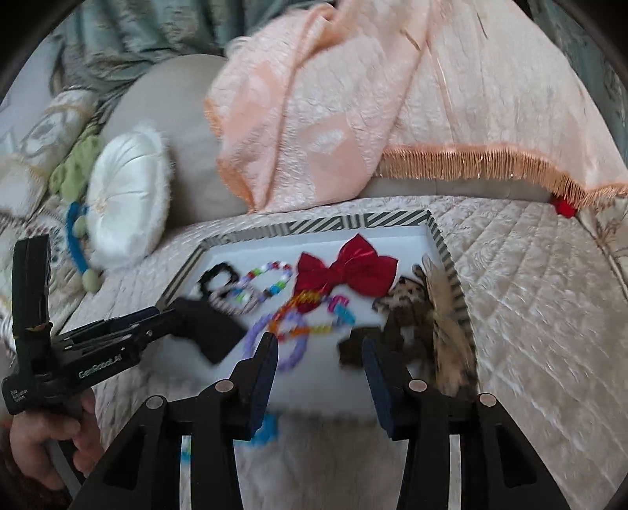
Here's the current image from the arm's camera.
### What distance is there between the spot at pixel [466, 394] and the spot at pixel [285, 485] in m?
0.136

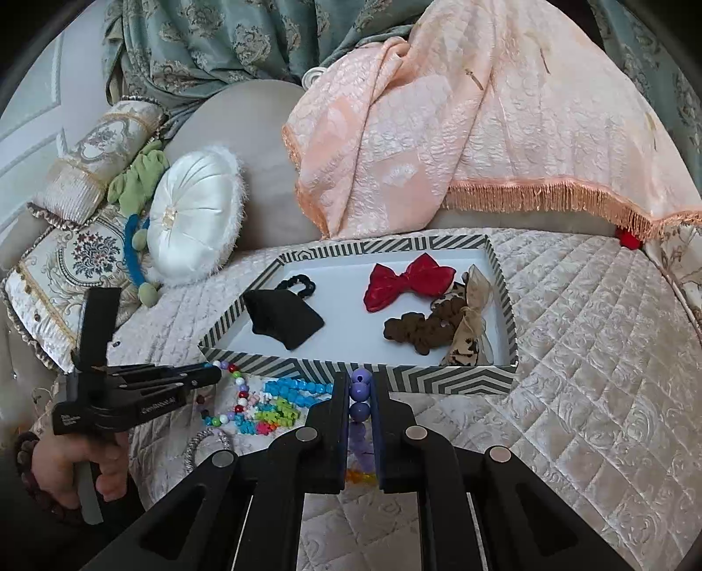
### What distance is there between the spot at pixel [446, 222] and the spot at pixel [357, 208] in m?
0.175

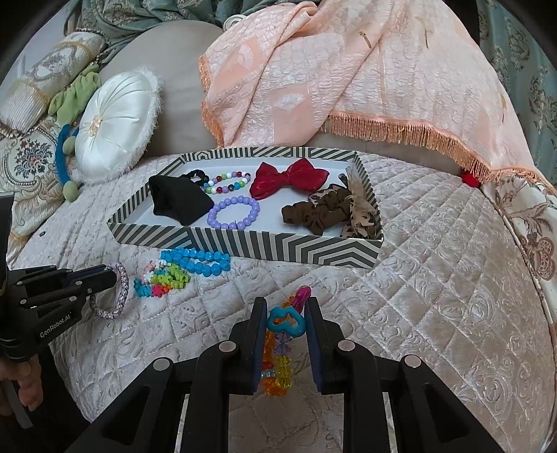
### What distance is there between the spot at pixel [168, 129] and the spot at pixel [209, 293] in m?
0.596

